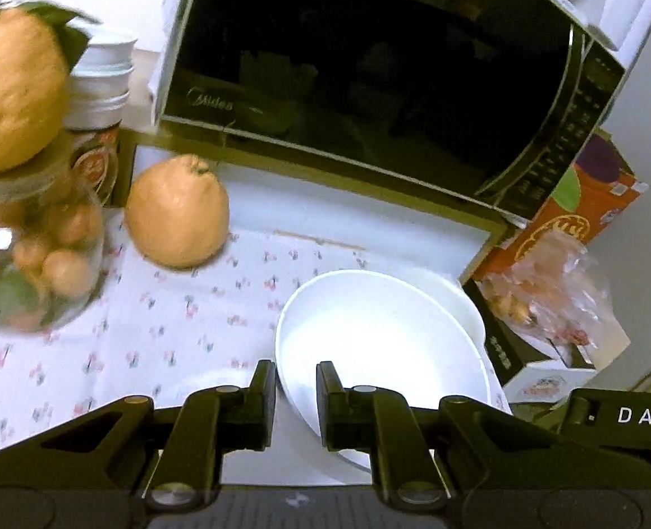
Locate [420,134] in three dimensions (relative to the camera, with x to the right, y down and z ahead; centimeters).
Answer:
(8.8, -11.8, 36.1)

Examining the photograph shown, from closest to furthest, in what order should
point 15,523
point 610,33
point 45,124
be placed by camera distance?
point 15,523 → point 45,124 → point 610,33

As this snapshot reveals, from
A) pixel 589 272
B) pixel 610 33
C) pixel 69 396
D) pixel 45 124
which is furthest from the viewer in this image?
pixel 589 272

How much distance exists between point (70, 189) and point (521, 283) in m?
0.669

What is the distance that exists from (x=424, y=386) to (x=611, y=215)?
0.669m

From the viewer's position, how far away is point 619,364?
645mm

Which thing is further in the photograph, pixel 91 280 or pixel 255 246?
pixel 255 246

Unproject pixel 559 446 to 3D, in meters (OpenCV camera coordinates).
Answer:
(0.047, 0.035, 0.067)

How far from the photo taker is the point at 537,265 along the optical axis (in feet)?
2.181

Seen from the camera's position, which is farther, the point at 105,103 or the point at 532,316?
the point at 532,316

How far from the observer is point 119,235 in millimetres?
344

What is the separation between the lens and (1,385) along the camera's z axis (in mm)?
205

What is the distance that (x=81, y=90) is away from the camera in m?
0.253

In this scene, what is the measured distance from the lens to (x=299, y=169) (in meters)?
0.423

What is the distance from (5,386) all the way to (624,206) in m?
0.888

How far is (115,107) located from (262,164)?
0.538 ft

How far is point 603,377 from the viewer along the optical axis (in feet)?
2.214

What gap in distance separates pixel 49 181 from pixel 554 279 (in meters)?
0.711

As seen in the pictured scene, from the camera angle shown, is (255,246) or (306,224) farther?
(306,224)

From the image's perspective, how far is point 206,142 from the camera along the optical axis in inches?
15.07

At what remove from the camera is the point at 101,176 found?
12.57 inches

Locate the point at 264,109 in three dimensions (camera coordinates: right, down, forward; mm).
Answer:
(-48, -128, 323)

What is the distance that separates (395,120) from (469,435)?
318 millimetres
